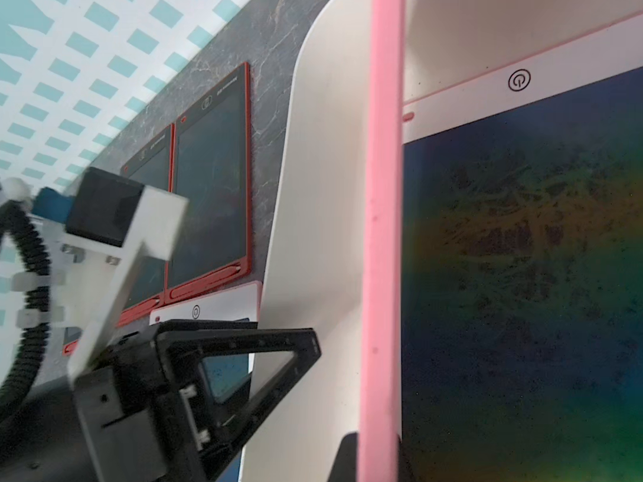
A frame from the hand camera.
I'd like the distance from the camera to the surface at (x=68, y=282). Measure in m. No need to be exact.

Around 0.20m

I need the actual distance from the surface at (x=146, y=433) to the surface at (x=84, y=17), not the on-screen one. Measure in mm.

Around 552mm

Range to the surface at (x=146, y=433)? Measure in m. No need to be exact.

Around 0.17m

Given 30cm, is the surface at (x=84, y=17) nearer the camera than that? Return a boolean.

False

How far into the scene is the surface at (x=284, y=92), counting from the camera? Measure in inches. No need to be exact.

Around 15in

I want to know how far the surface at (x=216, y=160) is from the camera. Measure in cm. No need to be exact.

Around 45cm

